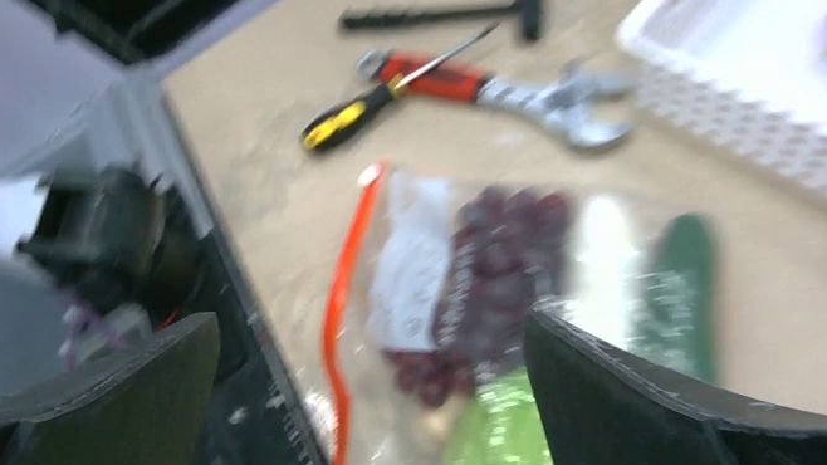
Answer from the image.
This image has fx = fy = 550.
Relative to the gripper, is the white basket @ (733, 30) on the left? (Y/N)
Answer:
N
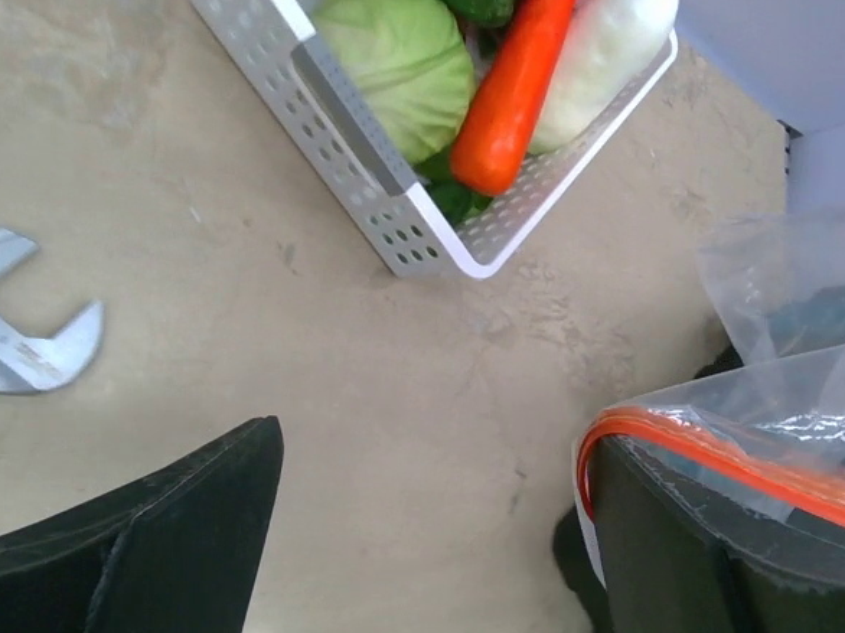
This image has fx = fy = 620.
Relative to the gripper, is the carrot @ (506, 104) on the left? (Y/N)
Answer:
N
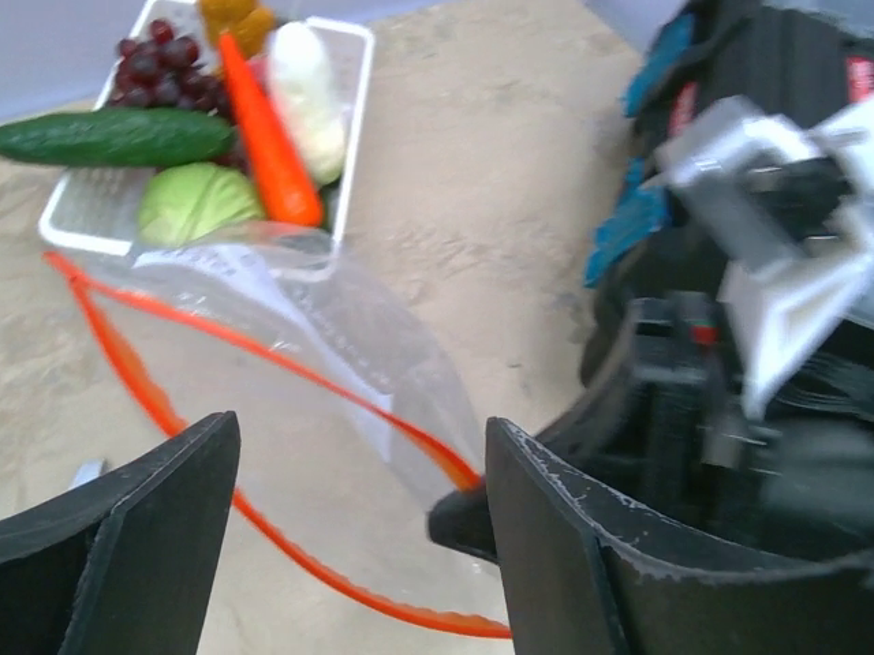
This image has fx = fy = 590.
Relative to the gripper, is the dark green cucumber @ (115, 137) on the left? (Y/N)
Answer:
Y
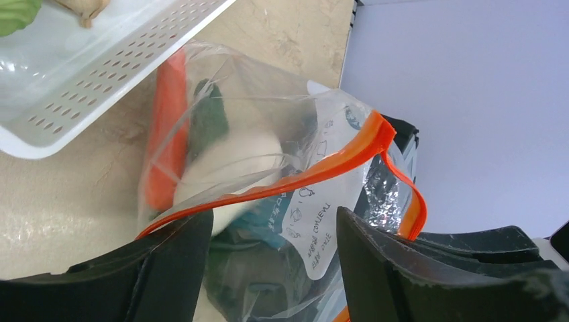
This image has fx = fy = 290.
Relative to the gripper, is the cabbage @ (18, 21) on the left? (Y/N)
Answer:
Y
